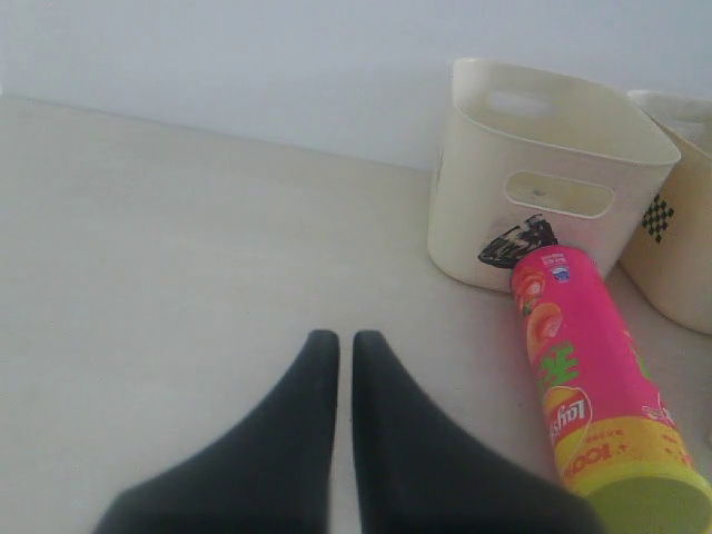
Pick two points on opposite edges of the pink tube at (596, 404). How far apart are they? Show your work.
Actual span ~ 6.3 cm
Opposite edges: (548, 430), (648, 378)
Span in pixels = sqrt((648 - 548)**2 + (430 - 378)**2) = 113 px
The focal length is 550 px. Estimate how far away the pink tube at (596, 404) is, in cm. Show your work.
Distance from the camera = focal length * actual span / span in pixels = 550 * 6.3 / 113 = 30.7 cm
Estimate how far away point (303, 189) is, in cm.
58.3
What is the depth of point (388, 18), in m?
0.586
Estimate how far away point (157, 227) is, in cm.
47.9
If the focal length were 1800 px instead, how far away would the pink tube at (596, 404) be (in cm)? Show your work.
Distance from the camera = focal length * actual span / span in pixels = 1800 * 6.3 / 113 = 100.4 cm
